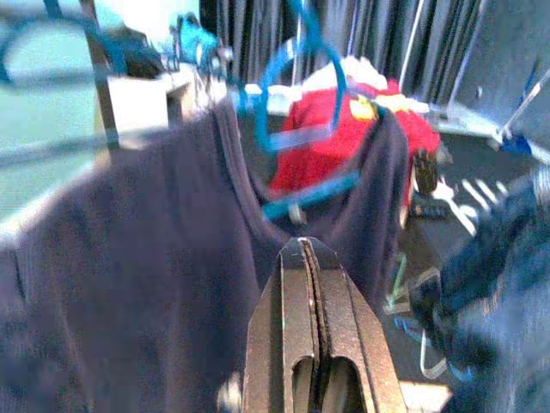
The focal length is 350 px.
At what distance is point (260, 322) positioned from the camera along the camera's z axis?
2.92 inches

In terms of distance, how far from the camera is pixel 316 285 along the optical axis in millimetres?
83

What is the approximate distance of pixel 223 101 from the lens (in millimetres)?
175

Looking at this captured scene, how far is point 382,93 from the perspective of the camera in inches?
69.69

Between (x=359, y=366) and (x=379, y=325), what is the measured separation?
14 mm

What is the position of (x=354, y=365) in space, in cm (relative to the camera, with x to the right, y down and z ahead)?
(1.4, 3.0, 6.4)

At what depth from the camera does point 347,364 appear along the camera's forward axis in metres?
0.067

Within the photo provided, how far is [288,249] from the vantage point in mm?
98

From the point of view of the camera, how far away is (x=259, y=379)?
6.3 centimetres

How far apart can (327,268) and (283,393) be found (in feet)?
0.113

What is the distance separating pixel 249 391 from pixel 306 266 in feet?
0.116

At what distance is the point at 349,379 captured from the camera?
0.067m

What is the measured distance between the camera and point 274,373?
2.50 inches

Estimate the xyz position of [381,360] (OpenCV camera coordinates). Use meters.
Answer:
(0.020, 0.030, 0.068)

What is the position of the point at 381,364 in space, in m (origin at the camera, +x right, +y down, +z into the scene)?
(0.020, 0.031, 0.067)
